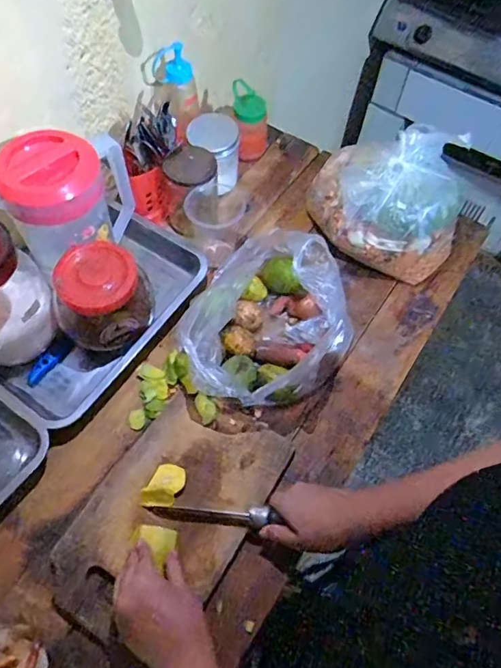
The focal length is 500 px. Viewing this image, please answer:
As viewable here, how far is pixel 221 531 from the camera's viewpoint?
2.013 feet

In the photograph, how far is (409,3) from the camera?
1409 mm

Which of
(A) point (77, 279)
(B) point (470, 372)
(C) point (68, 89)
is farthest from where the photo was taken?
(B) point (470, 372)

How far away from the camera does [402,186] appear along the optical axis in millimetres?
726

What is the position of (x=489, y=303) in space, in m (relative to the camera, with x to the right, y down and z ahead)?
(0.850, -0.110, 1.806)

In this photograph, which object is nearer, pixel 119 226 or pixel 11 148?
pixel 11 148

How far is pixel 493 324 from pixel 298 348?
1.320 metres

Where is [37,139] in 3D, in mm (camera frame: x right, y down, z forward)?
(-264, -241, 606)

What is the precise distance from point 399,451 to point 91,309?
1146 mm

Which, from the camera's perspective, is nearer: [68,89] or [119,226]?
[68,89]

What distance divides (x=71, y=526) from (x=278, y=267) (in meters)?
0.456

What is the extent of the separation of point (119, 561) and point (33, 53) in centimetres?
63.6

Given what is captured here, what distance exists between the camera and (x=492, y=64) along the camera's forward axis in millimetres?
1407

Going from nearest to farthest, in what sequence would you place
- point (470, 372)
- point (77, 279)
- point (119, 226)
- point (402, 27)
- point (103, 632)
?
1. point (103, 632)
2. point (77, 279)
3. point (119, 226)
4. point (402, 27)
5. point (470, 372)

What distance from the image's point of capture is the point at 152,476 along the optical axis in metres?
0.625

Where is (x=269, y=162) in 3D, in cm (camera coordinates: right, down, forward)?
(3.6, -33.1, 95.8)

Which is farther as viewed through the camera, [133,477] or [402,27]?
[402,27]

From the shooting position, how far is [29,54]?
61.5 centimetres

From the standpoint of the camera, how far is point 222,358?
70.9cm

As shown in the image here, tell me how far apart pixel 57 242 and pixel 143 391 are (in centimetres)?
24.1

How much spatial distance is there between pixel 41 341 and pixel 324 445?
41.6 centimetres

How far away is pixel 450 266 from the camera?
0.853 metres

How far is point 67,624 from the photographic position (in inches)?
22.03
